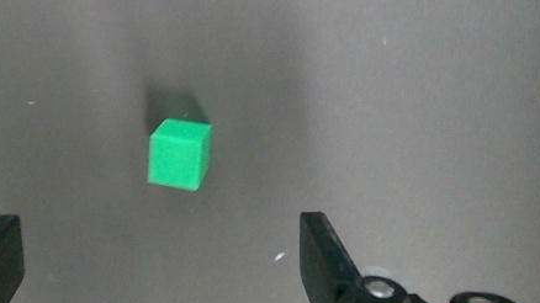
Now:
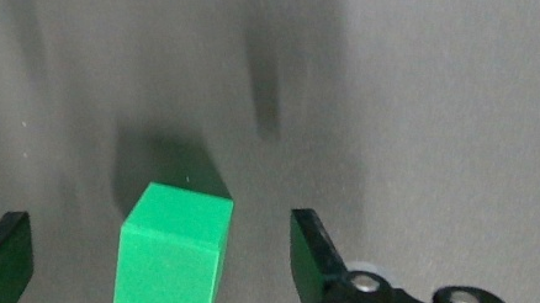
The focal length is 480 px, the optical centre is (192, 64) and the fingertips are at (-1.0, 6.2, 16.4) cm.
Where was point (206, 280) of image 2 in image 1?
[195, 158]
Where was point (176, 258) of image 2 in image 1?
[179, 148]
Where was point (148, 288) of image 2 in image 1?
[166, 164]
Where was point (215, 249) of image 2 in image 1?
[198, 143]
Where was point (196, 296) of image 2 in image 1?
[191, 165]
